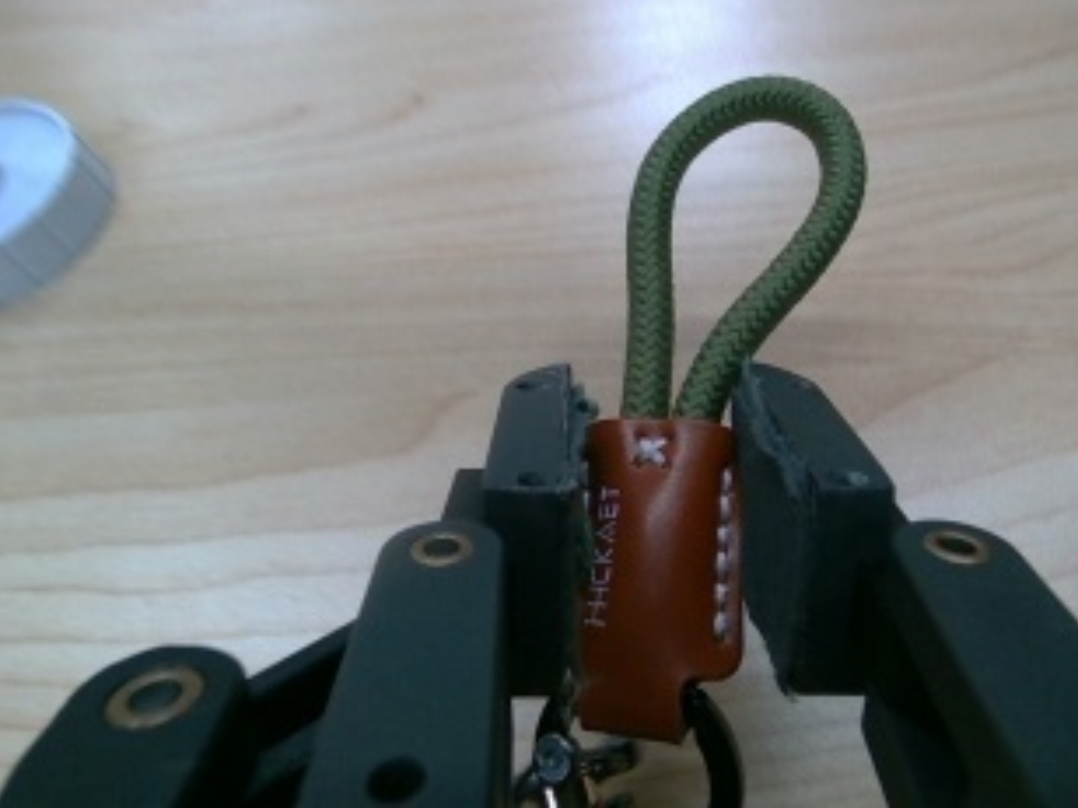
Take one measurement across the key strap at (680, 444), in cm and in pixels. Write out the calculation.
Real size ≈ 9.0 cm
Endpoints: (606, 729), (777, 79)
Size in pixels = √((777 − 606)² + (729 − 79)²) = 672 px
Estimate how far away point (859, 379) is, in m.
0.155
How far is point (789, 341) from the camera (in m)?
0.161
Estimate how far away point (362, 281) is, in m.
0.177
